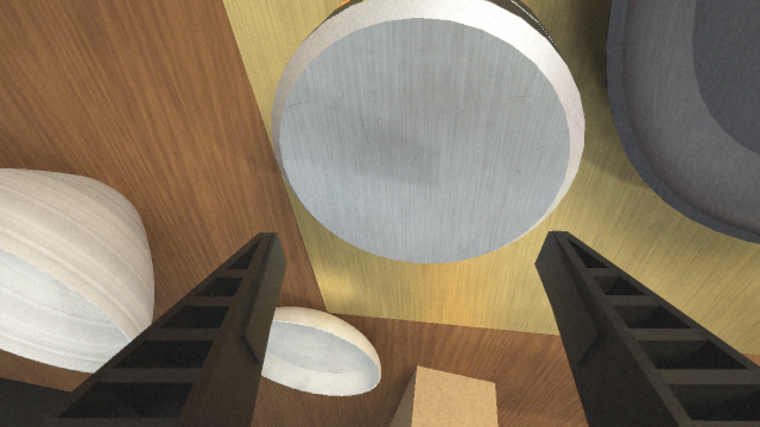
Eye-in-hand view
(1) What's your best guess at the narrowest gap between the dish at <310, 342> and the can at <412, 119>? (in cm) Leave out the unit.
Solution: 9.3
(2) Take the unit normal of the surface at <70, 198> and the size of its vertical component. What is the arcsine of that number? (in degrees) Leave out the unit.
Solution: 34
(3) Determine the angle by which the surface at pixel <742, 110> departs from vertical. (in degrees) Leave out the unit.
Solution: 90
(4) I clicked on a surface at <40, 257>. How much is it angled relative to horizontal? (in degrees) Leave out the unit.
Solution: 80
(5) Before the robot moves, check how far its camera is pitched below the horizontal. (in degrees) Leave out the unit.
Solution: 47
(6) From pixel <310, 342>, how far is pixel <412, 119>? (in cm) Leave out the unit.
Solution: 20.0
